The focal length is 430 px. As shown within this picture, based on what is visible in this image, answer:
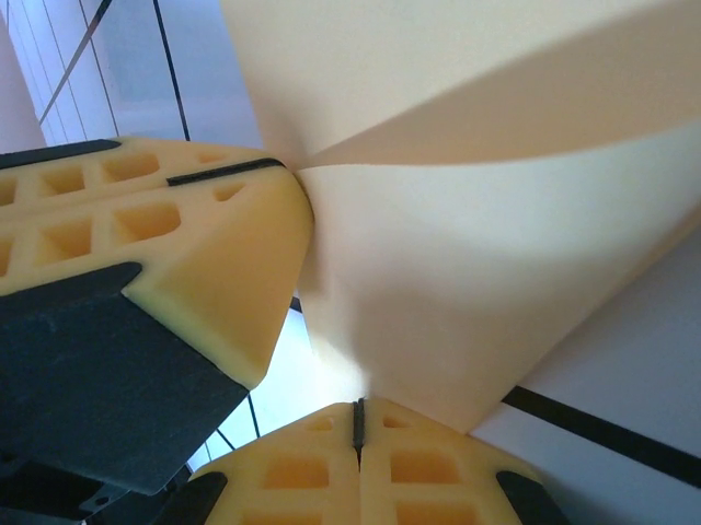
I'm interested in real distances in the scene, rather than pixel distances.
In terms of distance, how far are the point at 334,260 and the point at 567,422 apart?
0.051 m

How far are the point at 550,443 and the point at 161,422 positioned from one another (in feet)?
0.204

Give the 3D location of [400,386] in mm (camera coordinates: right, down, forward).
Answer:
(10, 23, 85)

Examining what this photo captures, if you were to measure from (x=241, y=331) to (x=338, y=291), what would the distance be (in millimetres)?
26

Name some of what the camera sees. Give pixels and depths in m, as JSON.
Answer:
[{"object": "sheet", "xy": [471, 284], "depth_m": 0.063}]

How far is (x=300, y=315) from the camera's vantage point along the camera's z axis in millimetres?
111

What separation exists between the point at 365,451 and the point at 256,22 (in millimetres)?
84

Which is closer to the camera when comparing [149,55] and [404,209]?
[404,209]

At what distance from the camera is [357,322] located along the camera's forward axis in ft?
0.297

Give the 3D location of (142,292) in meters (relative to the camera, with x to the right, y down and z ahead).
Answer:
(-0.028, 0.003, 0.057)

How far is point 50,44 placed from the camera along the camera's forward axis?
0.285 meters

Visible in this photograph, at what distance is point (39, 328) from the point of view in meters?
0.053

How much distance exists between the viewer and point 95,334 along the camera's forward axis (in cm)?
5.8

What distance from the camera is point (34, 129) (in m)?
0.522

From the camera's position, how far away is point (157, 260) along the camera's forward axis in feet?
0.199

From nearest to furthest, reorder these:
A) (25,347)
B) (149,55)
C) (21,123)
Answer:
(25,347)
(149,55)
(21,123)

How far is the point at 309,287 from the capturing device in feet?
0.336

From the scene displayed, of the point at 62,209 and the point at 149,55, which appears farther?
the point at 149,55
